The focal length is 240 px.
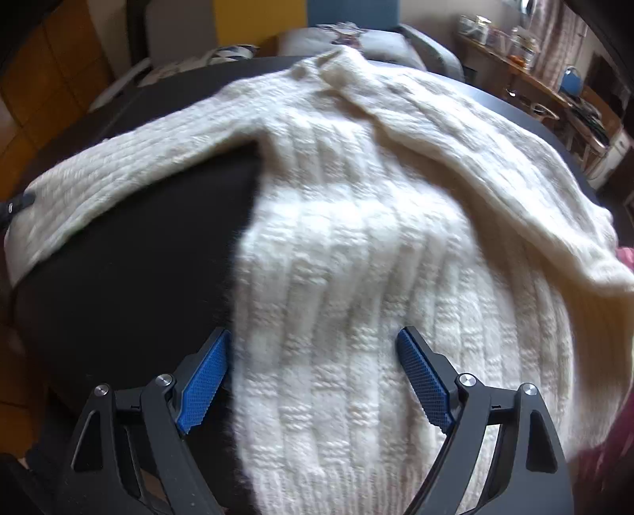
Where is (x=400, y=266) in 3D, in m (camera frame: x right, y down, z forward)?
(0.044, 0.001, 0.115)

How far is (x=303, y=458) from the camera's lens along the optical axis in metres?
0.088

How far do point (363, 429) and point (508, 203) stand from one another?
6.00 inches

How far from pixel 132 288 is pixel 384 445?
0.587ft

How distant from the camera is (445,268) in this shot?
119 millimetres

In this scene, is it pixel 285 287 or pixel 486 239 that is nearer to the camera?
pixel 285 287

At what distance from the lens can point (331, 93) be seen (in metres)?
0.191

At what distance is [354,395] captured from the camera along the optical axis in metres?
0.102

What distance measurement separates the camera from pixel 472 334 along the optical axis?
10.7 centimetres

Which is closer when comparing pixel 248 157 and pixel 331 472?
pixel 331 472

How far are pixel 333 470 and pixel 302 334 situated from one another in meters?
0.072

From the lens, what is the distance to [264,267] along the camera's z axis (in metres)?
0.109

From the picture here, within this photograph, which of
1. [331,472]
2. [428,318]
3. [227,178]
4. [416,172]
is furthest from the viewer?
[227,178]

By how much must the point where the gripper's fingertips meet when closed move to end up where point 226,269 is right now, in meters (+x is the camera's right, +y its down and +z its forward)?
(-0.051, -0.034, 0.007)

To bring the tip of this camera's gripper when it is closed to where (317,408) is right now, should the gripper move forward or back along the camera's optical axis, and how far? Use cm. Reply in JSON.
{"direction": "back", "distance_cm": 2.9}

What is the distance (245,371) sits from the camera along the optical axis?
109 millimetres

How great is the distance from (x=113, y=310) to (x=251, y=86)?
0.260m

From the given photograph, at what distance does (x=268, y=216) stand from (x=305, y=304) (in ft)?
0.163

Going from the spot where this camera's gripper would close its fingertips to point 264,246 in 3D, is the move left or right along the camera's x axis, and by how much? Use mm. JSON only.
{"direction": "left", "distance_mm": 24}

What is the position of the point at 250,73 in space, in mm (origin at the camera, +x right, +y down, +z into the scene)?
(-94, -288, 274)

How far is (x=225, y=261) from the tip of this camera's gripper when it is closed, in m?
0.066

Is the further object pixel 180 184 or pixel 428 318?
pixel 180 184

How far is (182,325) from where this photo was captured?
0.123 meters

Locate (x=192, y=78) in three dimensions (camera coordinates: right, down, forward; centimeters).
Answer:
(-21.8, -33.7, 30.3)

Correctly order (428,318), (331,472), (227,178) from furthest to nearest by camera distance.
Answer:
1. (227,178)
2. (428,318)
3. (331,472)

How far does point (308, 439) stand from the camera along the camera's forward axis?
0.093m

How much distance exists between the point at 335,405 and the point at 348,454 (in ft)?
0.089
